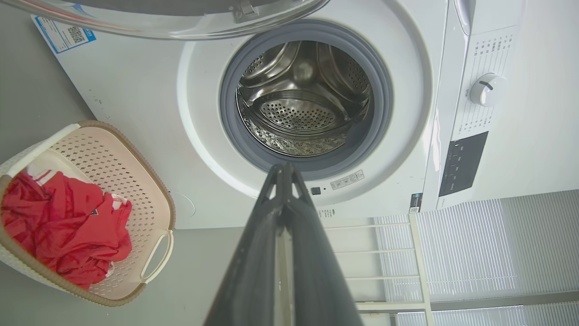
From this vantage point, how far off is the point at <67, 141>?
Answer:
Its depth is about 39.9 centimetres.
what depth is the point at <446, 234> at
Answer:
Roughly 137.2 centimetres.
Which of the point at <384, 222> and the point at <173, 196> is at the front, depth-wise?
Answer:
Looks like the point at <173, 196>.
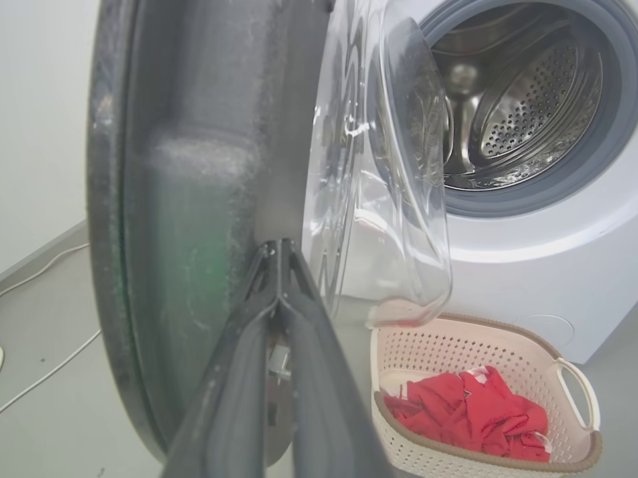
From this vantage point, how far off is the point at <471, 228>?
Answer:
Its depth is about 59.9 centimetres.
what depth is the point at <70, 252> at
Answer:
Roughly 96.1 centimetres.
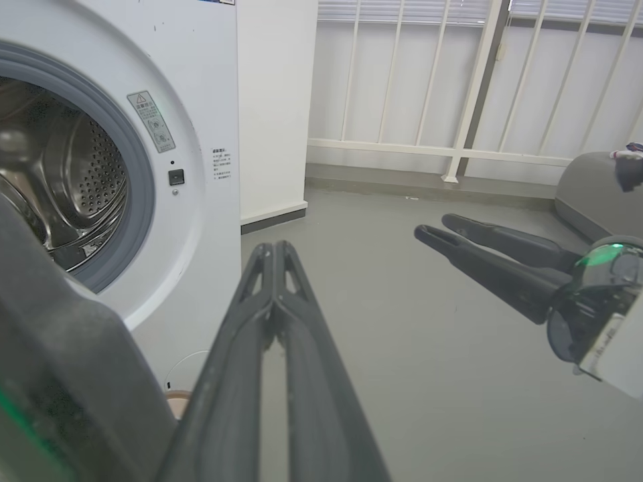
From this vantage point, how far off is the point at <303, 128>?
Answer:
Its depth is about 127.7 centimetres.
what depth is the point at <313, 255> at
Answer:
Roughly 117.7 centimetres.
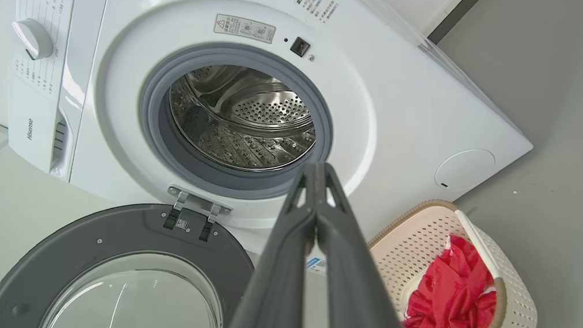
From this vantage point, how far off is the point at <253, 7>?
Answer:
Its depth is about 37.5 centimetres.
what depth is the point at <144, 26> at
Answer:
Roughly 39.7 centimetres.
